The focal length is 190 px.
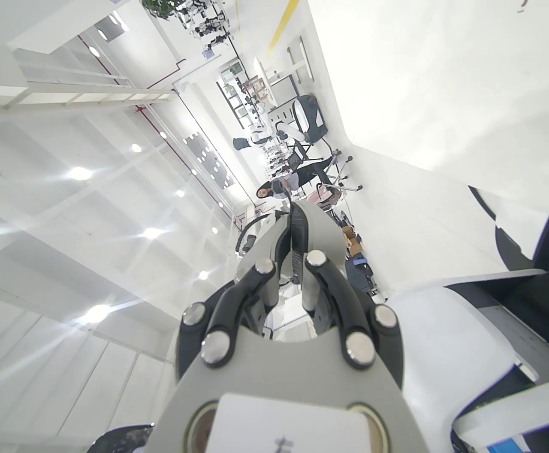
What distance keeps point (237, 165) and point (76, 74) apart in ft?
14.217

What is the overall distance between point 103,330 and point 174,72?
265.47 inches

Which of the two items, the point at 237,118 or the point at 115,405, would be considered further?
the point at 237,118

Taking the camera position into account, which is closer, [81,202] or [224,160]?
[81,202]

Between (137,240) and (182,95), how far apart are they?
4.740m

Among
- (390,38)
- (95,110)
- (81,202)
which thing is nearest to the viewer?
(390,38)

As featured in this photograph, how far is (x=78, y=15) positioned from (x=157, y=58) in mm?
2815

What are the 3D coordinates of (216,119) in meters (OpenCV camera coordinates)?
(-2.542, -3.173, 6.513)

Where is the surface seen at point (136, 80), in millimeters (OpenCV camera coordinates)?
(-4576, -3879, 5653)

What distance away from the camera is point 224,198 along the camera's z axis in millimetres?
7760

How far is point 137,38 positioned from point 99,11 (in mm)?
2444

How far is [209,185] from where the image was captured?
7.408 metres

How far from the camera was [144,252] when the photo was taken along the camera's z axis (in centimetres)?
450.9

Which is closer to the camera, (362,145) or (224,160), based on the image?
(362,145)

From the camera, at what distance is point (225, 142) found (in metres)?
6.853

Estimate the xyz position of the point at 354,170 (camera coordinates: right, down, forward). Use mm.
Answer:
(886, -587, 2686)

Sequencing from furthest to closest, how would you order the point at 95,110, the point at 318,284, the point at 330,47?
the point at 95,110 → the point at 330,47 → the point at 318,284

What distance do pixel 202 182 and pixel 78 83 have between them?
3.782 meters

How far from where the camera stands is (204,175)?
726.5cm

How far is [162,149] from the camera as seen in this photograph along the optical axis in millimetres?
6424

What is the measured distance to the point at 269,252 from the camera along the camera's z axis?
0.322ft

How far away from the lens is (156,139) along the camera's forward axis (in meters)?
6.451

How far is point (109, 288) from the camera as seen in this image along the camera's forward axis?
12.722 ft
